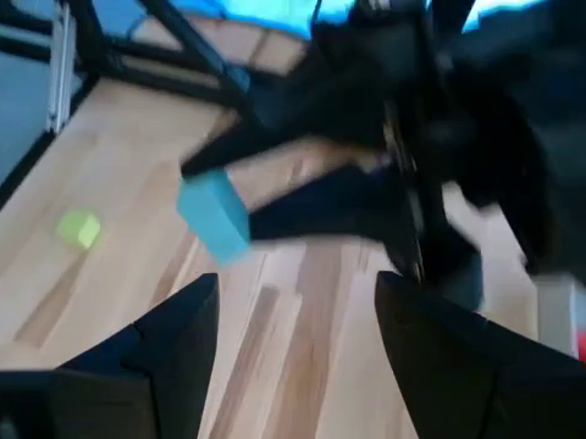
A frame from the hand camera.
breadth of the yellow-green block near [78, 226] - 41 mm.
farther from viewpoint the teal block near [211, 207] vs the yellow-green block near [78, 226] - The yellow-green block.
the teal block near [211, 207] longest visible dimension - 34 mm.
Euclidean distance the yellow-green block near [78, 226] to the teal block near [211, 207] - 324 mm.
